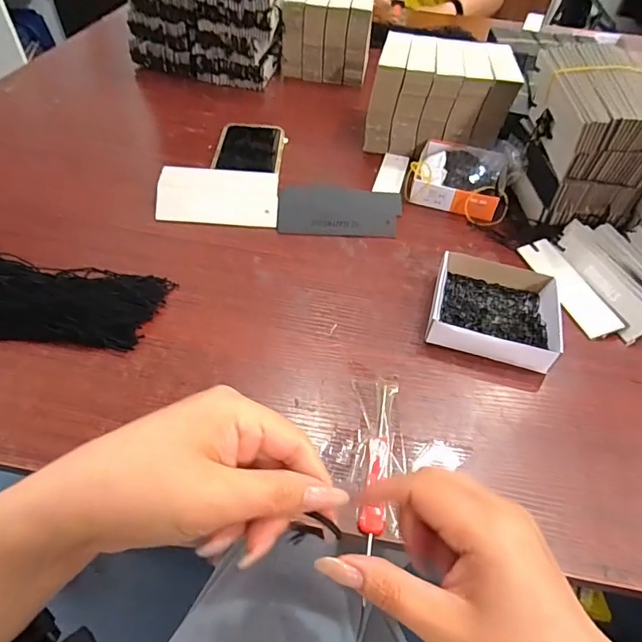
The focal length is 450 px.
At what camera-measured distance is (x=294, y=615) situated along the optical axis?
1.129ft

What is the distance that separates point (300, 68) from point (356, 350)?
0.58 meters

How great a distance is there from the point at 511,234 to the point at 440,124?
177 mm

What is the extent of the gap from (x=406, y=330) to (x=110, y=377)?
24.5 centimetres

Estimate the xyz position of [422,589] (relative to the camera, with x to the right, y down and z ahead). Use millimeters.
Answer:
(41, 110, 178)

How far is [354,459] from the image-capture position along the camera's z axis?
30.7 cm

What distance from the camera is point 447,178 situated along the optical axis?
53.0 centimetres

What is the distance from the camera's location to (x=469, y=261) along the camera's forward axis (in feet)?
1.46

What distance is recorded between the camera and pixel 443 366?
0.37 m

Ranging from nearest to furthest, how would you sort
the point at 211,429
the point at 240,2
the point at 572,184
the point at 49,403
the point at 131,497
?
the point at 131,497
the point at 211,429
the point at 49,403
the point at 572,184
the point at 240,2

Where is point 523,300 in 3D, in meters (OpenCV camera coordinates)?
(0.192, -0.019, 0.425)

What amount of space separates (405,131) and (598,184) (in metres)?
0.24

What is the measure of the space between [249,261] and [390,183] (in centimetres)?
21.8

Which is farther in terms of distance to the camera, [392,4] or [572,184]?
[392,4]

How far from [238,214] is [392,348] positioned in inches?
9.02

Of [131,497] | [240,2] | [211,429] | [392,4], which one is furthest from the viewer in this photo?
[392,4]

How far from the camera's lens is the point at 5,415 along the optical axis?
32.1 cm

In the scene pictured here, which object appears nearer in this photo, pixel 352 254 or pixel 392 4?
pixel 352 254

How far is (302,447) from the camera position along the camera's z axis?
19.3 cm

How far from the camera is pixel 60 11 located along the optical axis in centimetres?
177.9

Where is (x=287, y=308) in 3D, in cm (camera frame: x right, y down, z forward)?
(-3.0, -1.1, 40.2)

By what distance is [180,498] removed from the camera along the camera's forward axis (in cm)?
15.5
